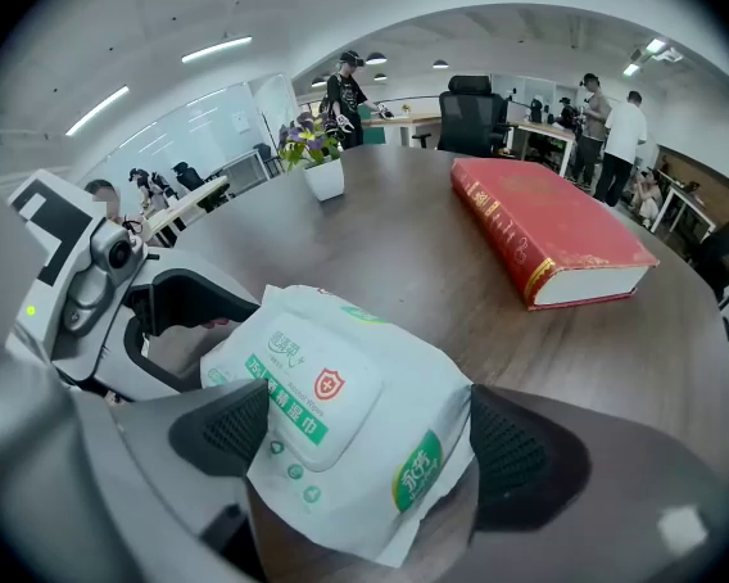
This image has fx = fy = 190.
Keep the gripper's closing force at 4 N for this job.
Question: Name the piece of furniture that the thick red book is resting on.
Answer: a dark wooden table

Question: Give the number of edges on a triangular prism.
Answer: nine edges

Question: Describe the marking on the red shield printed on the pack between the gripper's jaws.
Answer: a white cross

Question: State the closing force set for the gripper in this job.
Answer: The gripper's closing force is set to 4 N.

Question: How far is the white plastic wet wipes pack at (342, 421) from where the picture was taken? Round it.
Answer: 8 centimeters

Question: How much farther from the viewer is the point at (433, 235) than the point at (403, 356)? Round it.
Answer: 12 centimeters

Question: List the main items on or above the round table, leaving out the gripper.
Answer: wet wipes pack, thick book, potted flowers

